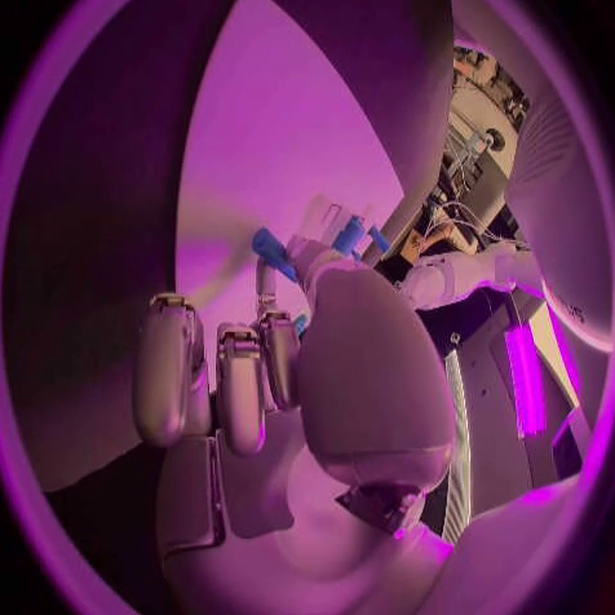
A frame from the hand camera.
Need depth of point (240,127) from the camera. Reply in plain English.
From the viewpoint of this photo, point (240,127) is 6.1cm away.

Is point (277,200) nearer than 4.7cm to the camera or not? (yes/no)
no

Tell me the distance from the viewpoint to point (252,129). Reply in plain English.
From the viewpoint of this photo, point (252,129) is 6.6cm away.

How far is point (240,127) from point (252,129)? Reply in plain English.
Going straight from point (240,127) to point (252,129) covers 0.7cm.

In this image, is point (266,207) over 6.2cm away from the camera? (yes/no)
yes

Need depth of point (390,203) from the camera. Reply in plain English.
From the viewpoint of this photo, point (390,203) is 28.4cm away.

